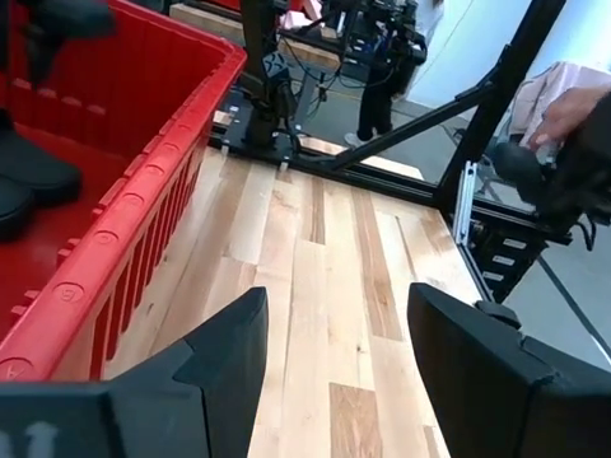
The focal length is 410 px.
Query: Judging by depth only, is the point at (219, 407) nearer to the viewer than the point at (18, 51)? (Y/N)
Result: Y.
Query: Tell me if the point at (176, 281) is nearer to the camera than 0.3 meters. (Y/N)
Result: N.
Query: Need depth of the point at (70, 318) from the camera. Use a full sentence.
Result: The distance between the camera and the point at (70, 318) comes out to 0.128 meters.
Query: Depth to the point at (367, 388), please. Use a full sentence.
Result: The point at (367, 388) is at a depth of 0.404 meters.
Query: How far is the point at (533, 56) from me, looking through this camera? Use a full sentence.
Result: The distance between the lens and the point at (533, 56) is 0.649 meters.
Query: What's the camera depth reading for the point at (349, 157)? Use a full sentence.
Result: Judging by eye, the point at (349, 157) is 0.768 meters from the camera.
